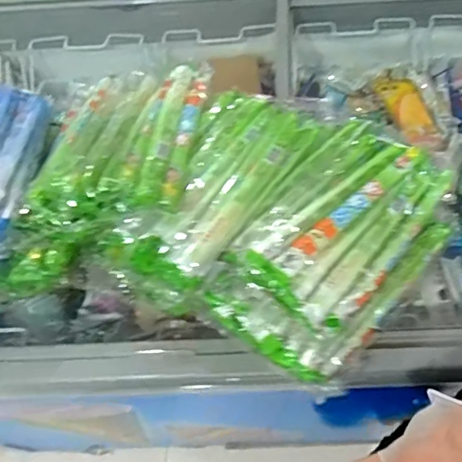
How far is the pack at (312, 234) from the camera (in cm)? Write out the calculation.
Opposite edges: (405, 143), (265, 358)
Real span ≈ 32.7 cm
Apparent span = √((405 - 265)² + (358 - 143)²) = 257 px
Focal length ≈ 500 px
Distance = focal length · real span / apparent span = 500 · 32.7 / 257 = 63.6 cm
